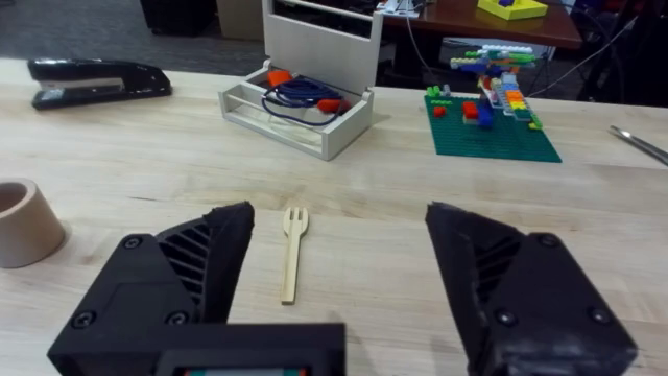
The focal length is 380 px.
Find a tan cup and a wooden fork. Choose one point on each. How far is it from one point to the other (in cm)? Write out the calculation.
Tan cup: pixel (22, 221), depth ≈ 32.0 cm
Wooden fork: pixel (292, 254), depth ≈ 35.4 cm
Offset across the image ≈ 22.5 cm
Depth offset = 35.4 - 32.0 = 3.4 cm
Straight-line distance = sqrt(offset across the image^2 + depth offset^2) = sqrt(22.5^2 + 3.4^2) = 22.8 cm
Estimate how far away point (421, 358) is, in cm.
28.8
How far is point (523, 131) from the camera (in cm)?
54.1
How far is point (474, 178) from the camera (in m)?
0.46
